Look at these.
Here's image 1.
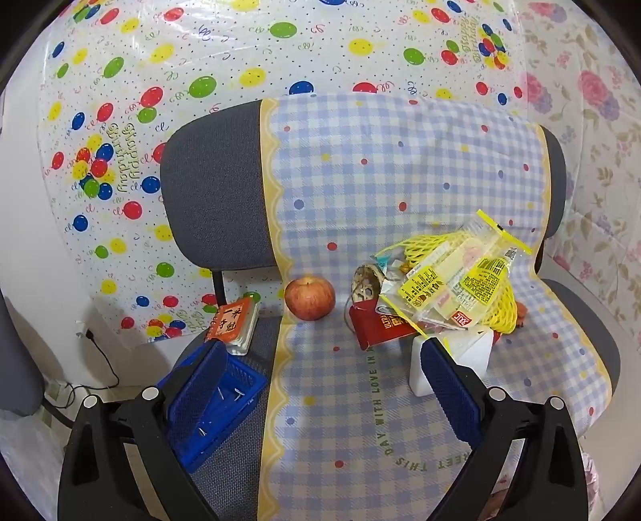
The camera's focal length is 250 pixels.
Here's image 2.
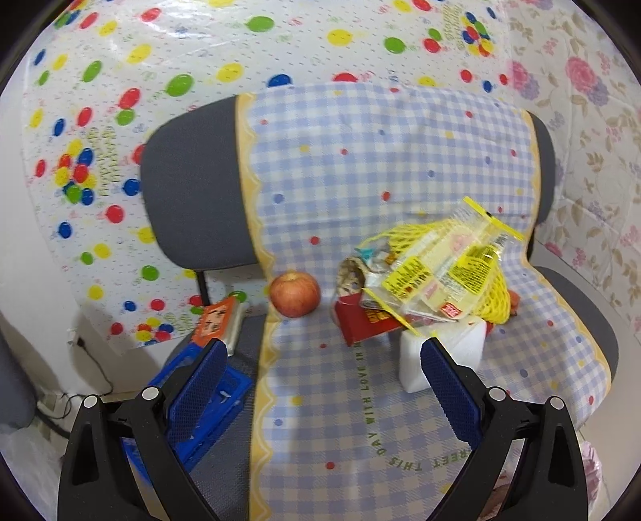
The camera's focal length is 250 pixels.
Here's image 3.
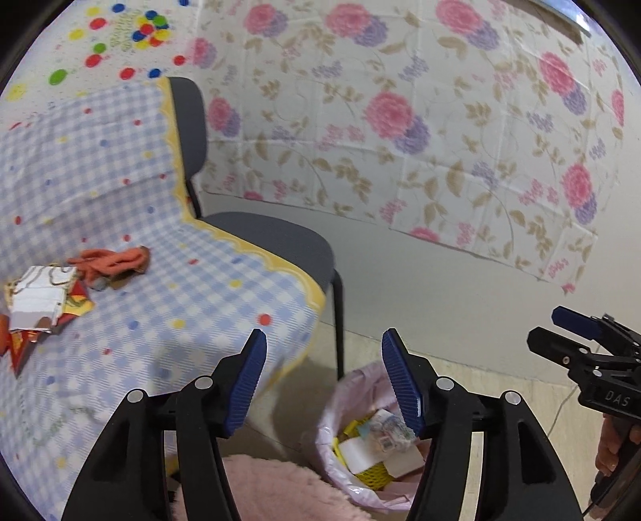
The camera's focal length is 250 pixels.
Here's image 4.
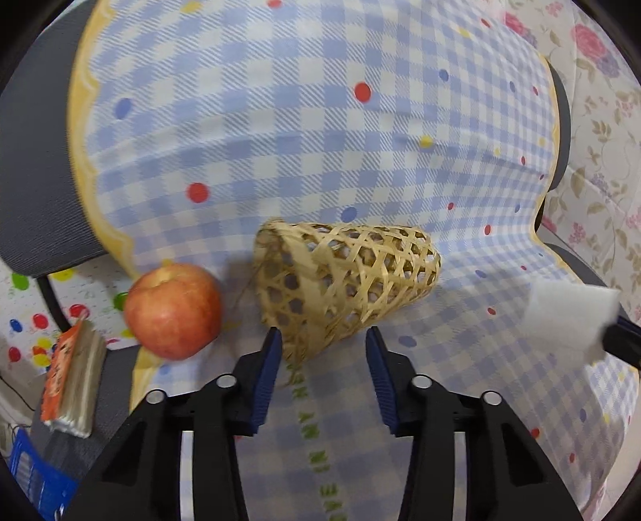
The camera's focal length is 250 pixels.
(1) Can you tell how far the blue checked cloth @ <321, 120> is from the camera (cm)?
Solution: 13
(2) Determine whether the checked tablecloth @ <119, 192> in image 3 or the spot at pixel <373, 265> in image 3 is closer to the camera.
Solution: checked tablecloth @ <119, 192> in image 3
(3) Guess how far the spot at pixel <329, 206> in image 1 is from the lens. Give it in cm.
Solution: 36
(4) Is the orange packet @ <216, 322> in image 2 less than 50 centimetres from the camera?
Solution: Yes
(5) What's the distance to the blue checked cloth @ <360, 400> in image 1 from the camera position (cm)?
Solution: 27
